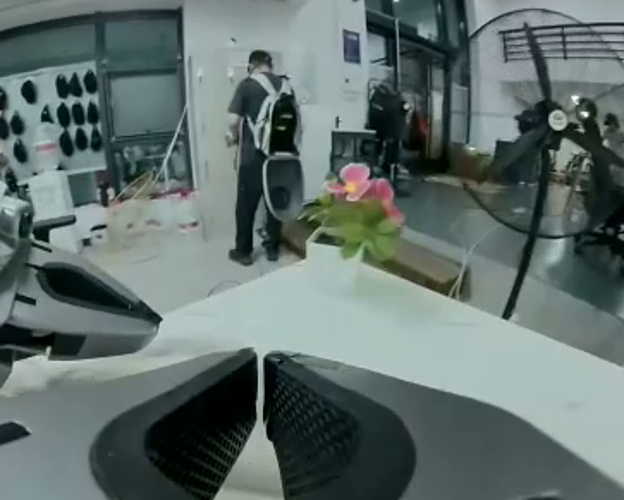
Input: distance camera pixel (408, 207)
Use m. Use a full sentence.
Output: The distance from the camera to pixel (408, 207) is 2.72 m.
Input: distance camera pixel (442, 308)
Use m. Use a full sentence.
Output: The distance from the camera to pixel (442, 308) is 0.32 m.
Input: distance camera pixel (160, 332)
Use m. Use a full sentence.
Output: The distance from the camera to pixel (160, 332) is 0.24 m.
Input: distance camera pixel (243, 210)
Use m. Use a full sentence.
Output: The distance from the camera to pixel (243, 210) is 1.85 m.
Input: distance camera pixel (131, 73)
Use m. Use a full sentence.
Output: The distance from the camera to pixel (131, 73) is 1.98 m.
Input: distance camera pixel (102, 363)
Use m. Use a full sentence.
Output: The distance from the camera to pixel (102, 363) is 0.19 m.
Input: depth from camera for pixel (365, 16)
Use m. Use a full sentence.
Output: Pixel (365, 16) has a depth from the camera of 2.82 m.
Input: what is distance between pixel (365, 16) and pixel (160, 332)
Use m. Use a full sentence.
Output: The vector from pixel (365, 16) to pixel (160, 332) has a length of 4.28 m.
